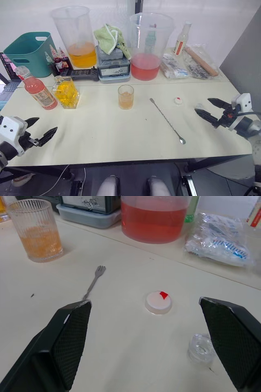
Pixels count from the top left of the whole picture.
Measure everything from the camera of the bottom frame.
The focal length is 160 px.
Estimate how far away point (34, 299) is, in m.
0.232
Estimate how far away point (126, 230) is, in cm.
39.2
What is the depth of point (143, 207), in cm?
33.4
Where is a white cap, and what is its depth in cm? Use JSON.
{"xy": [158, 302], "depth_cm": 22.9}
